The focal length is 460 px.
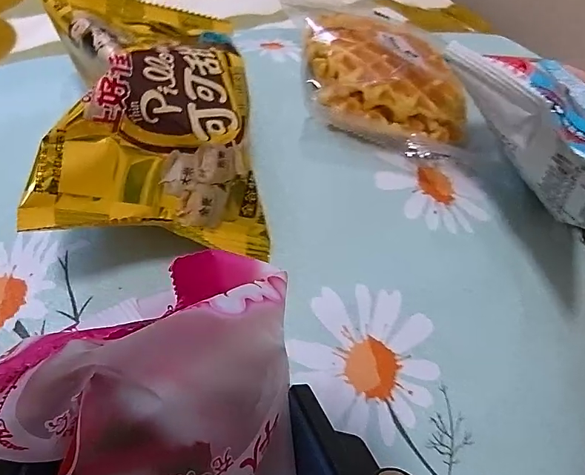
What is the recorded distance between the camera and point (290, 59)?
22.7 centimetres

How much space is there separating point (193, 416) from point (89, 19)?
13.4cm

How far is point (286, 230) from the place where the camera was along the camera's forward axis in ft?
0.57

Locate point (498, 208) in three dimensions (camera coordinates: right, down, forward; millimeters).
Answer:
(105, -16, 214)

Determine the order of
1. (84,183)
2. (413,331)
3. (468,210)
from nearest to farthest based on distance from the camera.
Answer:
(84,183)
(413,331)
(468,210)

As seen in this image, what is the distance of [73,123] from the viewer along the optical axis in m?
0.12

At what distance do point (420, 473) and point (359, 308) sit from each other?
0.210ft

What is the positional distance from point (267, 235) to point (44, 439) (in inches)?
4.35

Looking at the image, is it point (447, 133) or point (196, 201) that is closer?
point (196, 201)

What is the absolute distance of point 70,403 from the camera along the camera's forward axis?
69 millimetres

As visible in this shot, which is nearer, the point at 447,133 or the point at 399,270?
the point at 399,270

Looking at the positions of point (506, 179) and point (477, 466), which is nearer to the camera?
point (477, 466)

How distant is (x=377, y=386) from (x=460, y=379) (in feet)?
0.12

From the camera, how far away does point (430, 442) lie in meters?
0.15

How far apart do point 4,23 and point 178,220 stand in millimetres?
516

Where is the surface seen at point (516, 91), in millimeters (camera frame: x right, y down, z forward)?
(95, -60, 165)

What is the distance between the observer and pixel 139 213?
133 millimetres

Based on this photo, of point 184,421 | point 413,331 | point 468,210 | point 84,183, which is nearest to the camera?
point 184,421

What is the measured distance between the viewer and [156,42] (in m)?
0.14

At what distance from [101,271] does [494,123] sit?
0.17 m

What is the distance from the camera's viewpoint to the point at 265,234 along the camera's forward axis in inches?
6.45

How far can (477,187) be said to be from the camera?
21.6 cm

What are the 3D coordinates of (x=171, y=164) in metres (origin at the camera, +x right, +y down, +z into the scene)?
(-0.037, -0.023, 0.139)
